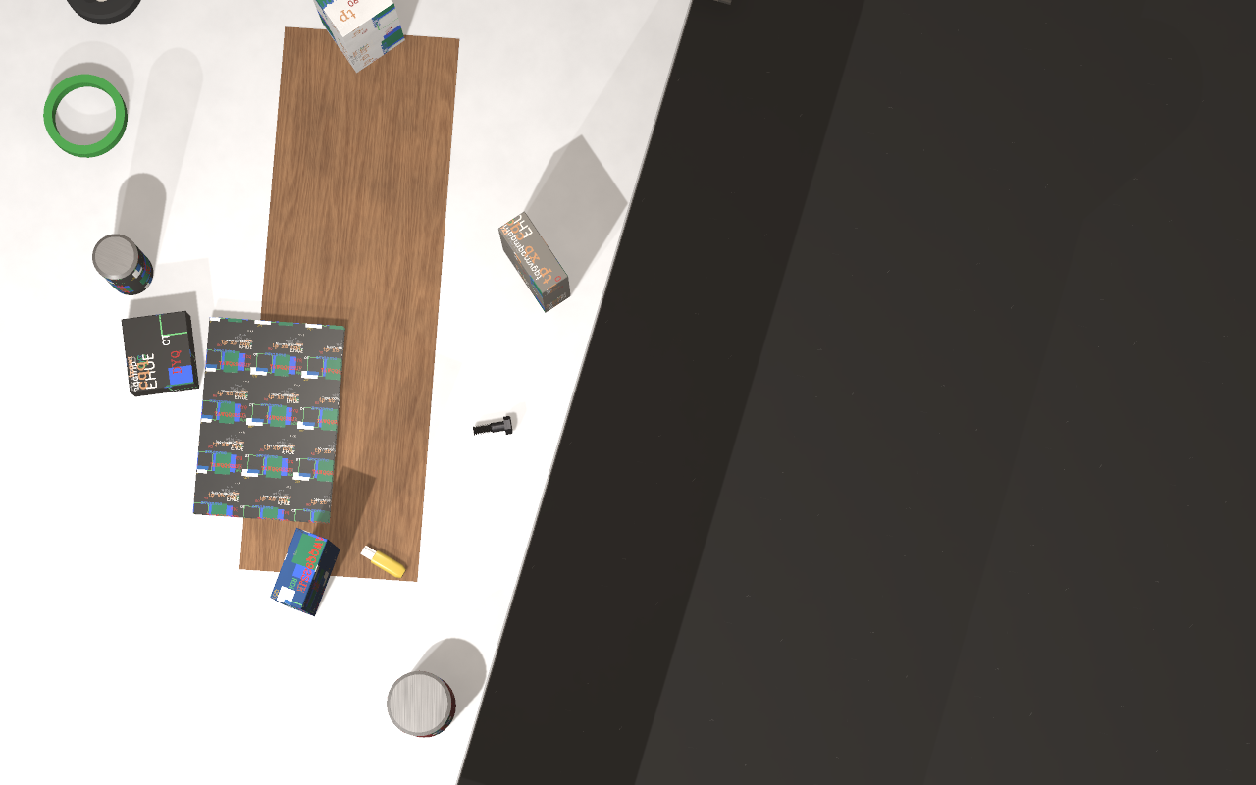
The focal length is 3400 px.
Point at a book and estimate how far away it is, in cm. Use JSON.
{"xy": [269, 420], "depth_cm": 400.3}
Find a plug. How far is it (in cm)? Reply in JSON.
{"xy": [384, 562], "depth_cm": 398.9}
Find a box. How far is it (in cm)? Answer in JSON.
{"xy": [535, 262], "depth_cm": 388.2}
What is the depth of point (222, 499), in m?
3.99
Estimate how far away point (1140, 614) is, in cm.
492.5
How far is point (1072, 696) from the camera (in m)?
4.91
